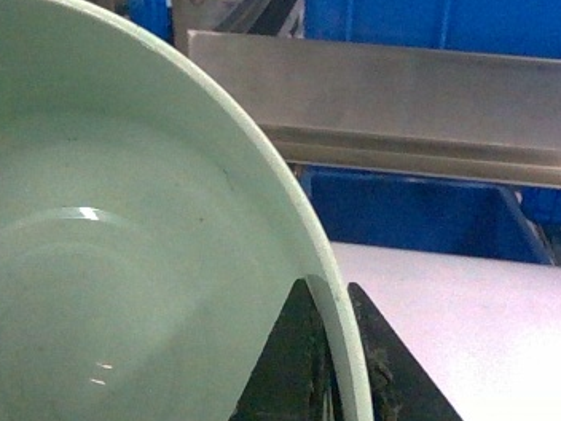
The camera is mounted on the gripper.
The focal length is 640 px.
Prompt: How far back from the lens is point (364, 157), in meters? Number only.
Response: 0.497

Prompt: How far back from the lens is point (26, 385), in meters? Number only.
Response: 0.122

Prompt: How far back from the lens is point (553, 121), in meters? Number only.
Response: 0.452

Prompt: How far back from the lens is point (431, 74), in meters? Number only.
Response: 0.443

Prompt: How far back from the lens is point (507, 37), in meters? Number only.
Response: 0.439

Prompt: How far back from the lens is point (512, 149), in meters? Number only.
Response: 0.471

